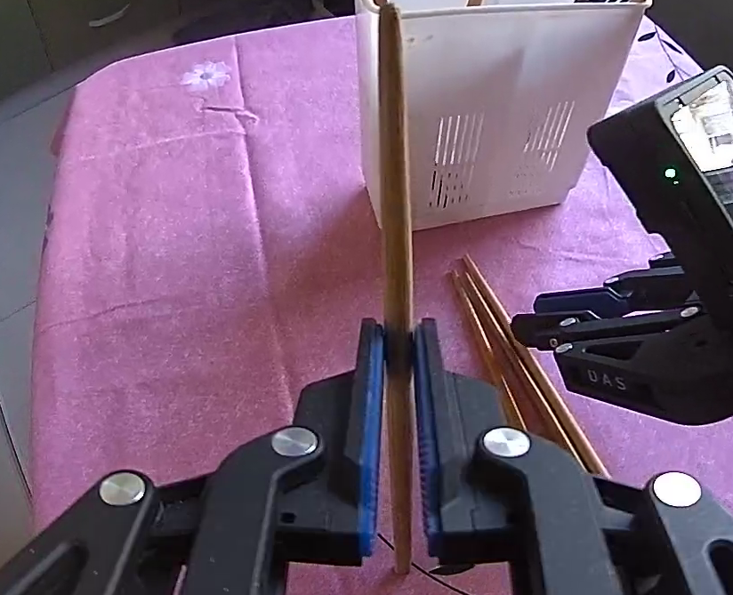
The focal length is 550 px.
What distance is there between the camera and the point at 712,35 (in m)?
0.64

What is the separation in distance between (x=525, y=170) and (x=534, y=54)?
8.7 centimetres

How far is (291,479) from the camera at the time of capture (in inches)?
3.19

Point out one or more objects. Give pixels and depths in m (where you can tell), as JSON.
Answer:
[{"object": "worktop", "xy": [188, 244], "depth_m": 0.335}, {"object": "single wooden chopstick", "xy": [394, 172]}]

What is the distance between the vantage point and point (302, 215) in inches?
13.60

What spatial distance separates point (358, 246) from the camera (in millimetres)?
334

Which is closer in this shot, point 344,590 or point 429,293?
point 344,590

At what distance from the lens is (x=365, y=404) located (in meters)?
0.10

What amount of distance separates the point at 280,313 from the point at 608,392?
0.19 meters

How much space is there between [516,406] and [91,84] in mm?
439

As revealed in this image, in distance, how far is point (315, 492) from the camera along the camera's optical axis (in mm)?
81

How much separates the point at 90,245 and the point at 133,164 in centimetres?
7.5

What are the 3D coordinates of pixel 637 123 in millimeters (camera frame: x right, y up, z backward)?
(81, 50, -144)

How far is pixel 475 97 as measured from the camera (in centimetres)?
24.5

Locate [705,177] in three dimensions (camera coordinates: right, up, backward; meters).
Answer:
(0.099, 0.032, -0.135)

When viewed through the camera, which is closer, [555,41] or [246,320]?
[555,41]

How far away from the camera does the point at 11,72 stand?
135.9cm

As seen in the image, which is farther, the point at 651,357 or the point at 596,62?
the point at 596,62
